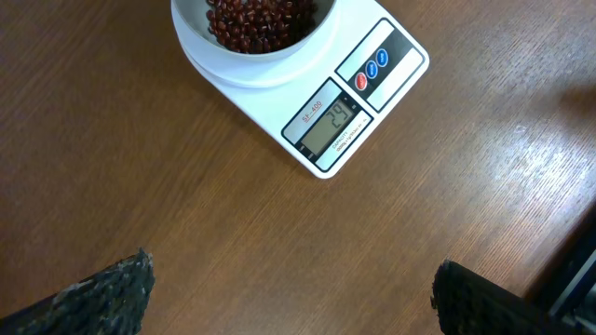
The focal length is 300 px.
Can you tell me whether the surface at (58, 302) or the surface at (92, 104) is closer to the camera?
The surface at (58, 302) is closest.
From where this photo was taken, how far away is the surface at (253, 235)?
Looks like 28.9 cm.
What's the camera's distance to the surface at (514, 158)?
29.2 cm.
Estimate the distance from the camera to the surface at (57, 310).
It's about 6.1 cm away.
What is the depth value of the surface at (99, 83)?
Approximately 29.1 cm.
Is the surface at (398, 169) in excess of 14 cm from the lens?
Yes
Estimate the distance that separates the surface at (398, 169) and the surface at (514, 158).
Roughly 11.5 cm in a straight line.
